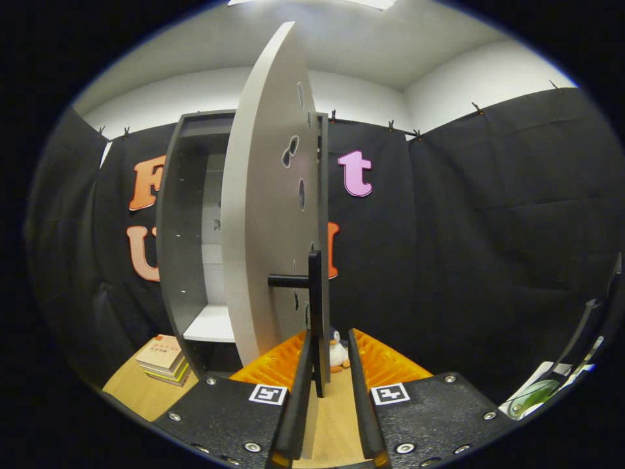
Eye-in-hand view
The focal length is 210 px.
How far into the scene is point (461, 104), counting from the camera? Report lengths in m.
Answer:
0.987 m
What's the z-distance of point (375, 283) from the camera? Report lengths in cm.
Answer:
108.9 cm
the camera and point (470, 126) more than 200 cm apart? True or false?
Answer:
false
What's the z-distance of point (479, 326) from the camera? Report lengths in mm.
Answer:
668 mm
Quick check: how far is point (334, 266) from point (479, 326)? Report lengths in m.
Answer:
0.819 m
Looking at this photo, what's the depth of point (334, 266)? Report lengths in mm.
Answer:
1066 mm
